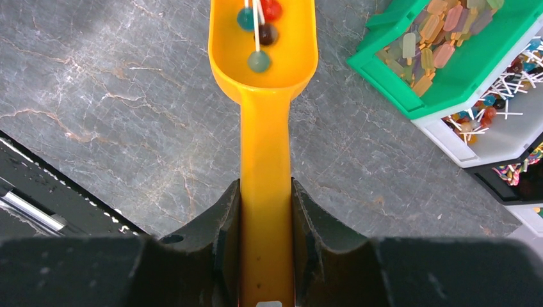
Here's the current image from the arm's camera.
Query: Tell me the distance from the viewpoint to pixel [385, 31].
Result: The camera sees pixel [385, 31] at a depth of 27.9 centimetres.
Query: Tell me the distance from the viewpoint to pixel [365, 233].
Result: The camera sees pixel [365, 233] at a depth of 43.9 centimetres.
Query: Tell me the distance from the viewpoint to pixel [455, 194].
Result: The camera sees pixel [455, 194] at a depth of 44.7 centimetres.
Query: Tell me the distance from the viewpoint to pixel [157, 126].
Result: The camera sees pixel [157, 126] at a depth of 32.5 centimetres.
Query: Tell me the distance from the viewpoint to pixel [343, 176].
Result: The camera sees pixel [343, 176] at a depth of 39.5 centimetres.
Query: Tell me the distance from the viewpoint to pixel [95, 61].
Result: The camera sees pixel [95, 61] at a depth of 29.1 centimetres.
